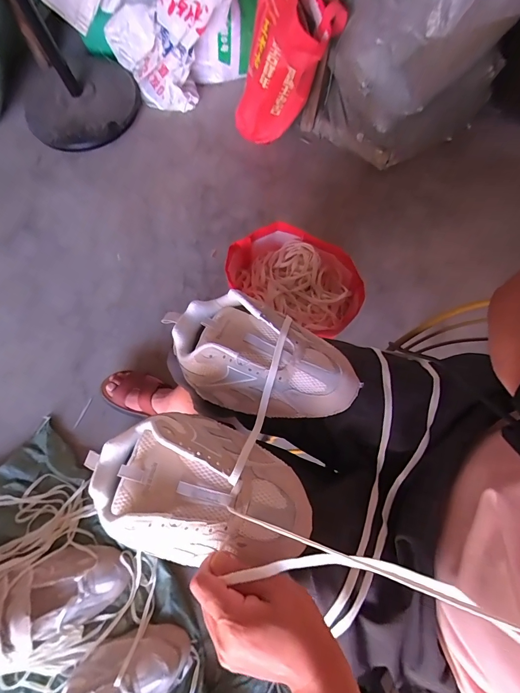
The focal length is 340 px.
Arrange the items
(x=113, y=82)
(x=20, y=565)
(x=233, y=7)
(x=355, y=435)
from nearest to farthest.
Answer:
(x=355, y=435), (x=20, y=565), (x=233, y=7), (x=113, y=82)

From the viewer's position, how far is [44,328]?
3.075 ft

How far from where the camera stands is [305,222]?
1280 millimetres

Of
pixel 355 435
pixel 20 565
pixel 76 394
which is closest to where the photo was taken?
pixel 355 435

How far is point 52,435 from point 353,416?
2.568ft

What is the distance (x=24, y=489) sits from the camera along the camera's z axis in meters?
0.807

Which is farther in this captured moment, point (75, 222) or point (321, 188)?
point (321, 188)

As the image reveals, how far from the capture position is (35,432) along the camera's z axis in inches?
33.83

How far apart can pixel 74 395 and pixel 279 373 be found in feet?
2.344

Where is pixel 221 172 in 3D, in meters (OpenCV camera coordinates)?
(-0.125, -0.567, 1.118)

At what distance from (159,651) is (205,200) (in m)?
1.190

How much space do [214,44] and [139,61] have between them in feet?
0.833

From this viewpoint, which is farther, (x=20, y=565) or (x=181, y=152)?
(x=181, y=152)

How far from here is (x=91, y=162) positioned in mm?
1105

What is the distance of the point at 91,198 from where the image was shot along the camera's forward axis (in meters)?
1.047

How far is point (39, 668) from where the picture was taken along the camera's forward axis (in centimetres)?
69.0

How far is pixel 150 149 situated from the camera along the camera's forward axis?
3.794 feet

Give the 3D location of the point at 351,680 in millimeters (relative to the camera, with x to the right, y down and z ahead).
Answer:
(73, 267, 275)

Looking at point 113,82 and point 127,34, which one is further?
point 113,82

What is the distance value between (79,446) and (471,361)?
33.81 inches

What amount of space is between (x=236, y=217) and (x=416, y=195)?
1.938 ft

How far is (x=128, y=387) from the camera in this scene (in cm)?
83.3

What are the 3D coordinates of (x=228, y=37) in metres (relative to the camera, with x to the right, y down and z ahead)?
(-0.101, -0.986, 1.096)
